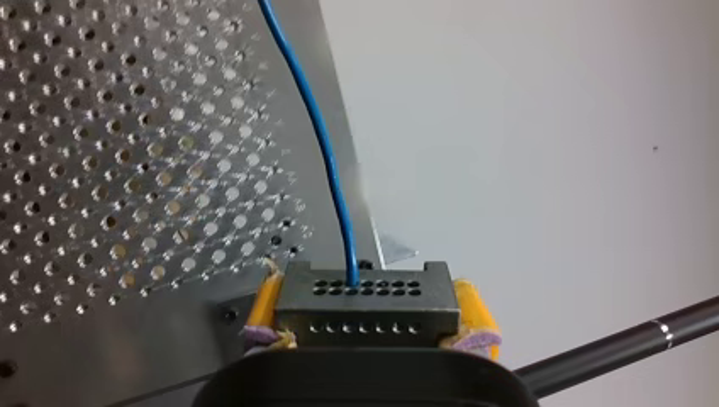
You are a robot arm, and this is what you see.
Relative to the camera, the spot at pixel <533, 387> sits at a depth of 44.4cm.
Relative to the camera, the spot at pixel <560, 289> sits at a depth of 44.7cm.
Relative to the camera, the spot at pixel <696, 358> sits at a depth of 48.5cm.
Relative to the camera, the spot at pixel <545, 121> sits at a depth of 42.7cm.
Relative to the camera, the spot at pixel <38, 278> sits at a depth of 32.4cm.
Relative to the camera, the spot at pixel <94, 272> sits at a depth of 33.2cm.
